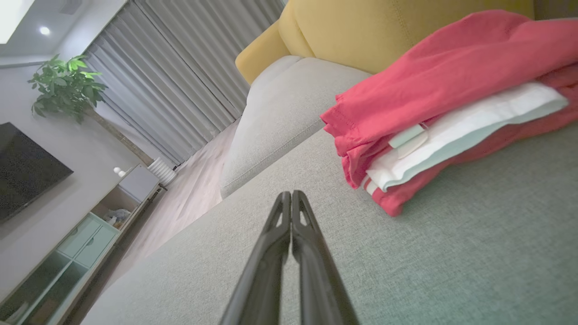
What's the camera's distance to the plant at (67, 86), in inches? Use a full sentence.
The depth of the plant at (67, 86) is 94.5 in.

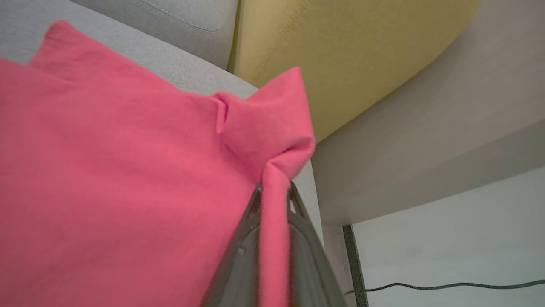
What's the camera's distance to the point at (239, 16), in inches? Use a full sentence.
The depth of the point at (239, 16) is 18.9 in.

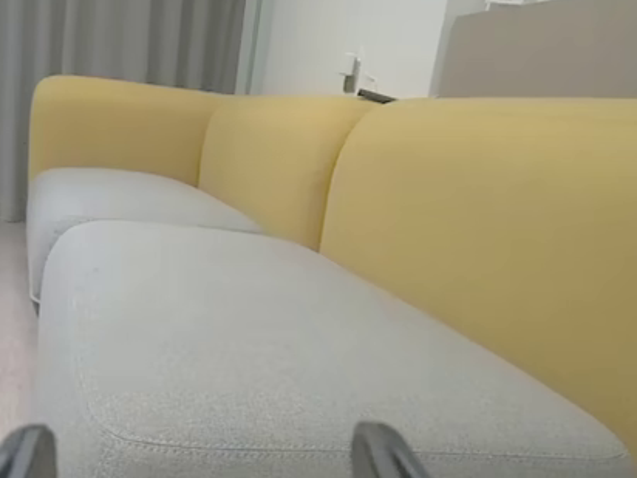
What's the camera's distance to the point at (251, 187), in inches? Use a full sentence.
The depth of the point at (251, 187) is 87.6 in.

